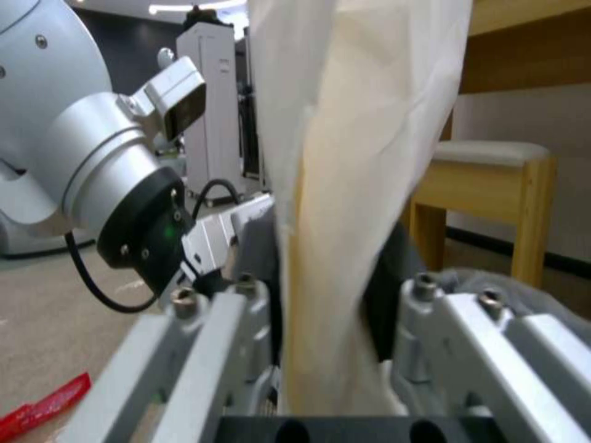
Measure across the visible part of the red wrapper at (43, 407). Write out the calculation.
Real size ~ 4.9 cm
Opposite edges: (40, 400), (50, 419)
Size in the image = sqrt((50 - 40)**2 + (419 - 400)**2) = 21 px
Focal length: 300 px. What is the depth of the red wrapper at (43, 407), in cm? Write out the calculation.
Depth = focal length * real size / size in the image = 300 * 4.9 / 21 = 70.0 cm
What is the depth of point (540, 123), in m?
1.225
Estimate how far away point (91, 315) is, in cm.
110.1
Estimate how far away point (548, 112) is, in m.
1.201
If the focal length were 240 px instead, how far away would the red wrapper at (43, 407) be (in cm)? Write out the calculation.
Depth = focal length * real size / size in the image = 240 * 4.9 / 21 = 56.0 cm
